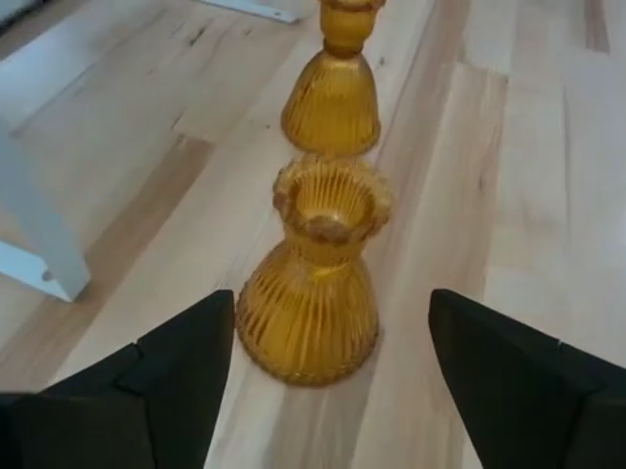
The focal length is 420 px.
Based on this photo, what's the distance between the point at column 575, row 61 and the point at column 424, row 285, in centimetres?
Close to 32.2 cm.
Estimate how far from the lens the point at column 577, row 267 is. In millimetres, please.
268 mm, roughly.
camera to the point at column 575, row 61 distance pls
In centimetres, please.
41.8 cm.
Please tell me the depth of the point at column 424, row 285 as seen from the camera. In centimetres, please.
The camera is 24.8 cm from the point at column 424, row 285.
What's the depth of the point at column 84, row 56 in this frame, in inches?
The camera is 13.5 in from the point at column 84, row 56.
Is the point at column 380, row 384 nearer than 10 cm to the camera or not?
no
